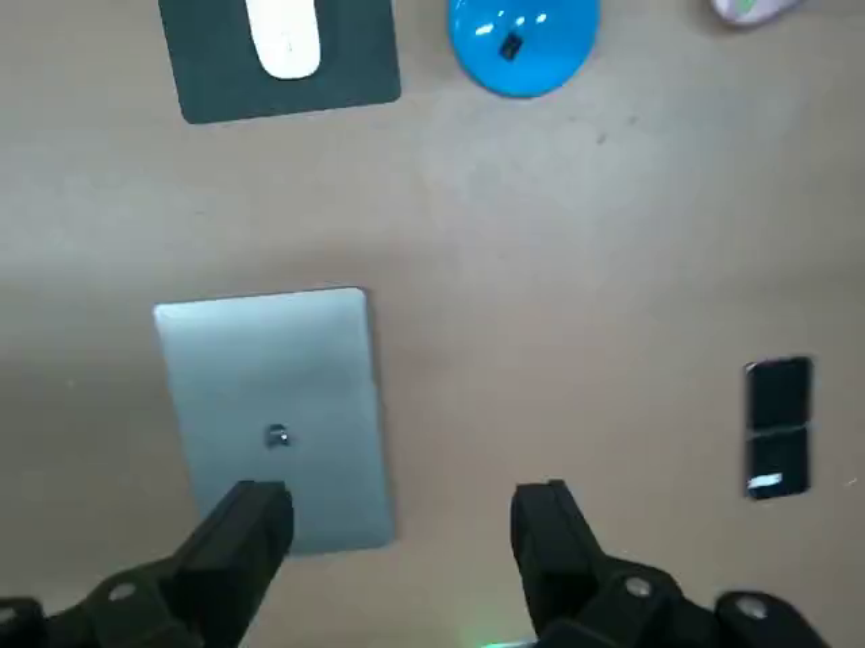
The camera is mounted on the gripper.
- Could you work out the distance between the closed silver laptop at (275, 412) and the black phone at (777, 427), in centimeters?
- Straight line: 56.0cm.
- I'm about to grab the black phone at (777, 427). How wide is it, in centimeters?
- Around 7.2cm, I'd say.
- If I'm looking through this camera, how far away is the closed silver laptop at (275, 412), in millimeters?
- 550mm or so.
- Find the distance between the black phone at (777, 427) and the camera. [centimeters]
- Roughly 59.0cm from the viewpoint.
